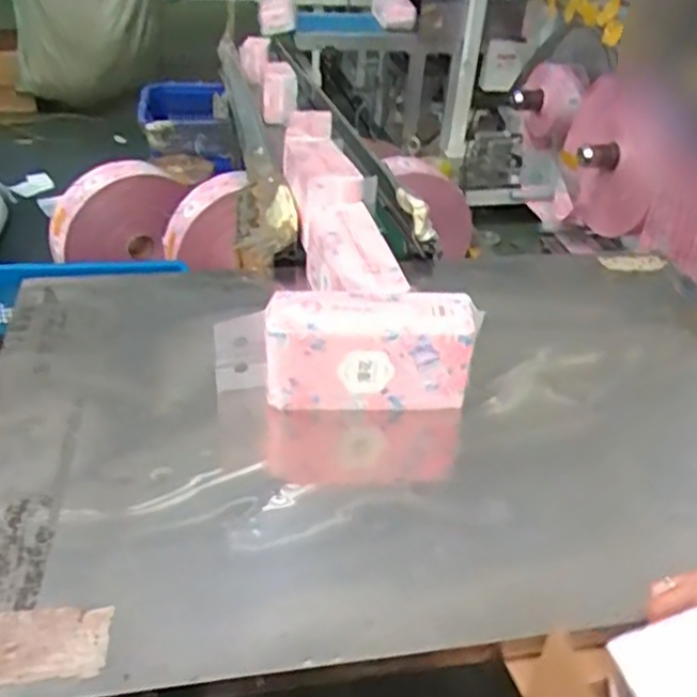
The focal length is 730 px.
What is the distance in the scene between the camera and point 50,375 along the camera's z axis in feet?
3.43

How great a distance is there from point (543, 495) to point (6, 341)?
30.70 inches

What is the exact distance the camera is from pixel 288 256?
1281 millimetres

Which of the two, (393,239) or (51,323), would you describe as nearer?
(51,323)

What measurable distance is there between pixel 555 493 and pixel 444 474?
0.16 metres

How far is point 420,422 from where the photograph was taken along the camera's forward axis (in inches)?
39.95

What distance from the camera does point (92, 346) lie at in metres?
1.14

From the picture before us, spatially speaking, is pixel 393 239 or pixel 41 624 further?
pixel 393 239

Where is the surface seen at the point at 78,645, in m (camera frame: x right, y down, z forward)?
(-0.250, 0.275, 0.680)

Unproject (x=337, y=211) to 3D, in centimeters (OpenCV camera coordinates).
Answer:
(-1.8, -21.5, 114.9)

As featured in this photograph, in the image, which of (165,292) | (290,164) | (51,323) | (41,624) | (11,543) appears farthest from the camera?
(290,164)

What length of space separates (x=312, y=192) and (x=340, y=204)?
0.07 meters

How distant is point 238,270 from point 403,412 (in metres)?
0.45

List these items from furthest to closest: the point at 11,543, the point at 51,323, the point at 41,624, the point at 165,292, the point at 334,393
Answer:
1. the point at 165,292
2. the point at 51,323
3. the point at 334,393
4. the point at 11,543
5. the point at 41,624

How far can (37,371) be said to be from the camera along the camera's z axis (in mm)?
1040

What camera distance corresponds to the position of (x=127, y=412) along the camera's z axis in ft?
3.34

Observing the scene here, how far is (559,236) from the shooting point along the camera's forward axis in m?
2.85

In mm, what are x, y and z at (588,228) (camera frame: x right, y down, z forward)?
(901, -451, 2751)

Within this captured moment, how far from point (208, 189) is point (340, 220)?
1.43 metres

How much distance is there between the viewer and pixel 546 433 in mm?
973

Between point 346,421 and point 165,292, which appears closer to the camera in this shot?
point 346,421

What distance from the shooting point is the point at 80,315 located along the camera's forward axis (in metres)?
1.18

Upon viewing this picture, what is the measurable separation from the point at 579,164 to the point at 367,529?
2.06 m
